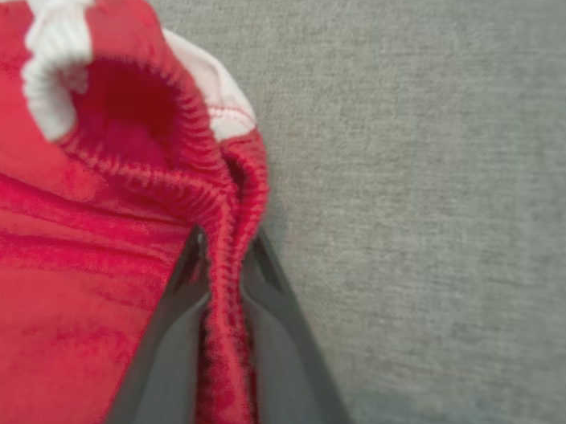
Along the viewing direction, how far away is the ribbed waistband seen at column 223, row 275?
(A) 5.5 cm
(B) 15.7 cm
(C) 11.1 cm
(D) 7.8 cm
D
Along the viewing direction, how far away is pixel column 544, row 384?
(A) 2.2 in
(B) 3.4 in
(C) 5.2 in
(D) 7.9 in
B
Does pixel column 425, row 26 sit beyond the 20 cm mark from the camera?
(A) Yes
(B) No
B
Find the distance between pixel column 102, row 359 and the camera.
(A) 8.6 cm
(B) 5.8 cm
A
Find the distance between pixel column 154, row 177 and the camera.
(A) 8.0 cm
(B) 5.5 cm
A
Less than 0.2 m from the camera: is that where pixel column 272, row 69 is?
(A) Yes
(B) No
A
